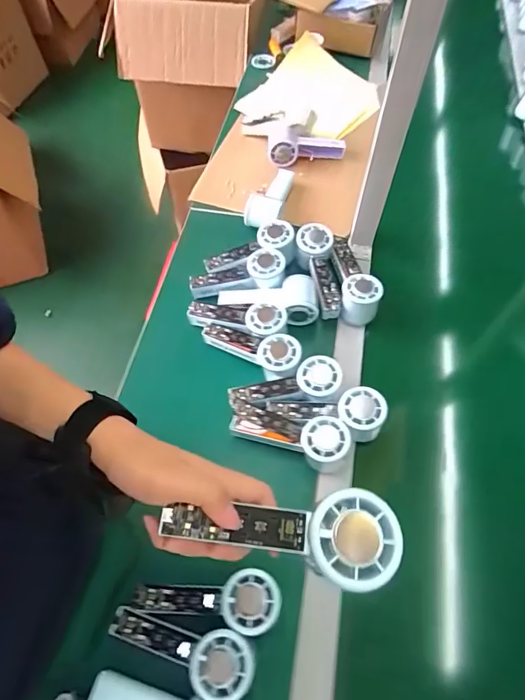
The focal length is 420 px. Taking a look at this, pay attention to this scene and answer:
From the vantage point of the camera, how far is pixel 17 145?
1570mm

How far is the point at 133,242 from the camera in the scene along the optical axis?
71.54 inches

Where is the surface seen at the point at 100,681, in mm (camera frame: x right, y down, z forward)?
(-164, 334, 427)

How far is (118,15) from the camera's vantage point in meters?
1.03

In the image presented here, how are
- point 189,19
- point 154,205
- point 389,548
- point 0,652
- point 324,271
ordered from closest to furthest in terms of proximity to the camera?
point 389,548, point 0,652, point 324,271, point 189,19, point 154,205

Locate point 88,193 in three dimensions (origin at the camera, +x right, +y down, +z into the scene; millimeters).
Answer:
(-752, -674, 1824)

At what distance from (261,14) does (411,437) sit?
1.23 meters

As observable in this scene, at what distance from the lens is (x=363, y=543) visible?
26.1 centimetres

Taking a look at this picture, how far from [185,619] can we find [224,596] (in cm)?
6.0

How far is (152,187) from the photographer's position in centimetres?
149.9

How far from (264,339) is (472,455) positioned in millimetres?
712

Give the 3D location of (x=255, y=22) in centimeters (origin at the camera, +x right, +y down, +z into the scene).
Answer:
(-1.8, -90.0, 116.4)

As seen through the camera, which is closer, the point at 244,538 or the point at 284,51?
the point at 244,538

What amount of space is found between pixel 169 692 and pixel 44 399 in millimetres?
335

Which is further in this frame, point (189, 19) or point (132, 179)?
point (132, 179)

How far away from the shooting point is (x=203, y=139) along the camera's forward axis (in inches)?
49.49

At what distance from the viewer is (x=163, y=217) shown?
5.661 ft

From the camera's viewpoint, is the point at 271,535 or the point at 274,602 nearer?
the point at 271,535

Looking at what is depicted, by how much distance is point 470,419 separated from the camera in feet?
3.42

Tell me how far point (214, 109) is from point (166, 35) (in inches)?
7.55

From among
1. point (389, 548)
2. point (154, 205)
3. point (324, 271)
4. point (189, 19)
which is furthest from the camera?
point (154, 205)

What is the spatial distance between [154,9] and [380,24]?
535 millimetres

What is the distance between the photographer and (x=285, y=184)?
79.8 cm
